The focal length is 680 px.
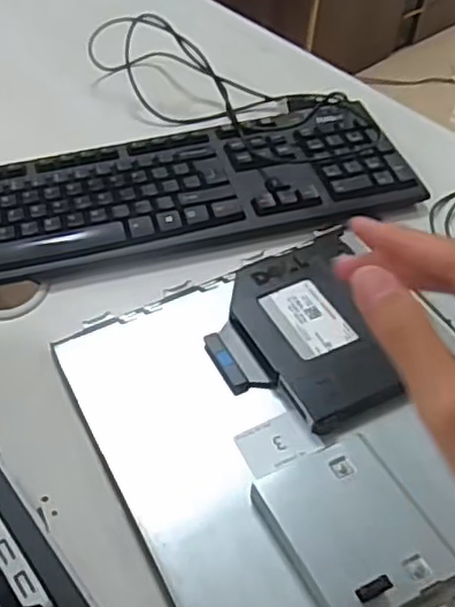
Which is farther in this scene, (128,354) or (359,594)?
(128,354)

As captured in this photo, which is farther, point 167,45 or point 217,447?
point 167,45

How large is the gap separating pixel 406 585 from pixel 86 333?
25.9 cm

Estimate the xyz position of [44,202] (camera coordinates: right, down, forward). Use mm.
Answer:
(-155, -86, 552)

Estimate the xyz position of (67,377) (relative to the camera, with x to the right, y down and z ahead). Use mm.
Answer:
(-114, 52, 473)

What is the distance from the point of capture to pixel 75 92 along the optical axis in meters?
0.719

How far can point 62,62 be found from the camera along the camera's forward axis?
0.767 m

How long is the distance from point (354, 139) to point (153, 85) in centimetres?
22.8

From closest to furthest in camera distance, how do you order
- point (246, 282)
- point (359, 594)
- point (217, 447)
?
point (359, 594) → point (217, 447) → point (246, 282)

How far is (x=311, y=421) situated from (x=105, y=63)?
46.0 cm

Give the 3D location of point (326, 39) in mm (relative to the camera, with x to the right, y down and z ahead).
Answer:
(279, -765, 1971)

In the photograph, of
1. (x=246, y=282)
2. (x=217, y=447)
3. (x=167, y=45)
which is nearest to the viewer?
(x=217, y=447)

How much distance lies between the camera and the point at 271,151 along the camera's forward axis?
60.4 centimetres

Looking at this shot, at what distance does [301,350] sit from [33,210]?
9.68 inches

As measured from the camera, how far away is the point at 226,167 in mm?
590

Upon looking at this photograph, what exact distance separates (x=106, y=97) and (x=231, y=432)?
1.360 ft

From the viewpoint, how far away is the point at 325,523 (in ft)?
1.340

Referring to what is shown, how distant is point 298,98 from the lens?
26.88 inches

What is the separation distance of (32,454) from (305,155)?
1.142ft

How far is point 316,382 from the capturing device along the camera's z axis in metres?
0.469

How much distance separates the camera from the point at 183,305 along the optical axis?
523mm

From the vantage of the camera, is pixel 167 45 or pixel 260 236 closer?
pixel 260 236

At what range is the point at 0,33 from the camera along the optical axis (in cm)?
82.8
